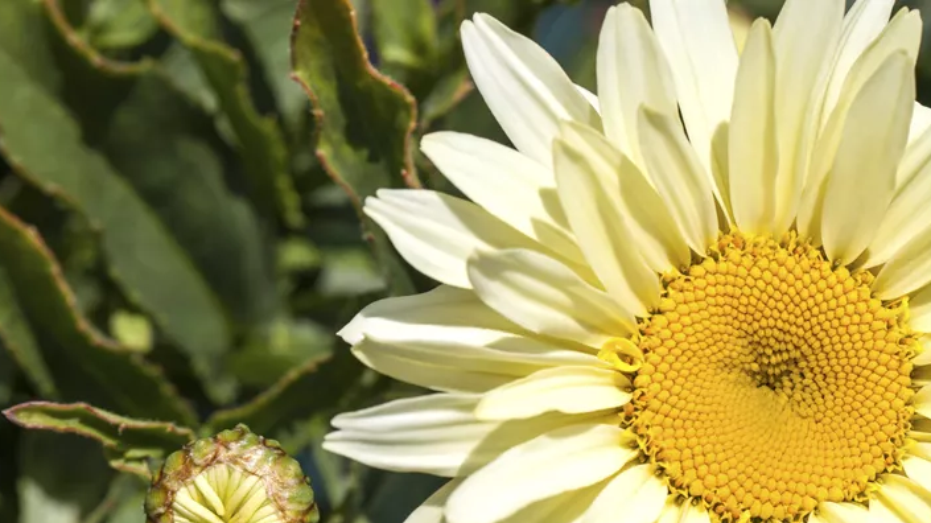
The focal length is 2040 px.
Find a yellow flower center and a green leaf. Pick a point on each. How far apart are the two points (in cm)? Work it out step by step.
Yellow flower center: pixel (771, 381), depth ≈ 18.8 cm
Green leaf: pixel (42, 314), depth ≈ 19.6 cm
Offset in the image plane ≈ 7.0 cm
Depth offset = 19.6 - 18.8 = 0.8 cm
Straight-line distance = sqrt(offset in the image plane^2 + depth offset^2) = sqrt(7.0^2 + 0.8^2) = 7.0 cm
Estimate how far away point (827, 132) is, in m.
0.17
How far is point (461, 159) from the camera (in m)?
0.17
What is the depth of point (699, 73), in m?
0.17
